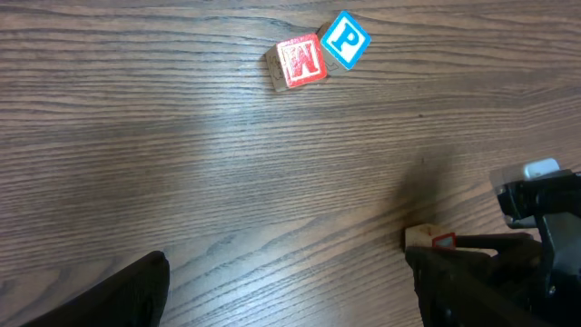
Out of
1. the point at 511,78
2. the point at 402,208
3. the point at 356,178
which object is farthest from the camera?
the point at 511,78

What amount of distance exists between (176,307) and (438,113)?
27.9cm

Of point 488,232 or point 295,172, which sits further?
point 488,232

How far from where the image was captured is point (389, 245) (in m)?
0.278

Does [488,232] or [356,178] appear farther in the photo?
[488,232]

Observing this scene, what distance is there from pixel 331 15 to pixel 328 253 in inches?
7.75

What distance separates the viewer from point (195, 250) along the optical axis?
221mm

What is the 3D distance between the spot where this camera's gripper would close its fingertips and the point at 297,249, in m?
0.158

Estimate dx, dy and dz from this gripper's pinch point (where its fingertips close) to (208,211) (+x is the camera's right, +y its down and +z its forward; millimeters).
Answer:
(-61, 1, 125)

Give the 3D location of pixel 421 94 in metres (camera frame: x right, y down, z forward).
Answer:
(0.118, -0.063, 0.267)

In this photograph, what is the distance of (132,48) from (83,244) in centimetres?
13.5

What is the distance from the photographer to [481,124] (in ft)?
0.968

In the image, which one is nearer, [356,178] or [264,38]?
[264,38]

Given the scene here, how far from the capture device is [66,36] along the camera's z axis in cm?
17.9

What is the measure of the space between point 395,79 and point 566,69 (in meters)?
0.225

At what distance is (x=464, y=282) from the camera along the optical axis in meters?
0.074

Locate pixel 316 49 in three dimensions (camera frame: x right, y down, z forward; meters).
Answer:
(0.017, -0.077, 0.198)

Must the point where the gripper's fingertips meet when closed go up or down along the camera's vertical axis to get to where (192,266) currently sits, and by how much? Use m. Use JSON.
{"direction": "down", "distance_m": 0.044}

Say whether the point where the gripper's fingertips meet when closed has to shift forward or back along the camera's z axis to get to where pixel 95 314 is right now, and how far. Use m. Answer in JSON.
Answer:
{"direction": "back", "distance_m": 0.035}

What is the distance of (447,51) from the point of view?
270 mm

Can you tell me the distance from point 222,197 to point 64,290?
0.120 meters

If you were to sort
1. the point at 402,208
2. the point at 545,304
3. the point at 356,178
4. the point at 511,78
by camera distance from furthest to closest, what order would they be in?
the point at 511,78 → the point at 402,208 → the point at 356,178 → the point at 545,304

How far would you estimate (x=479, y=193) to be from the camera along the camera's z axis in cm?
30.6

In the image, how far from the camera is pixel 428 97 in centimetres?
27.0

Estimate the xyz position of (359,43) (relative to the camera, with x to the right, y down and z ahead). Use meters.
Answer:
(0.048, -0.086, 0.208)

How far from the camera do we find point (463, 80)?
28.0 centimetres

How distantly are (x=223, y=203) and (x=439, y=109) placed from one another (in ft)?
0.700
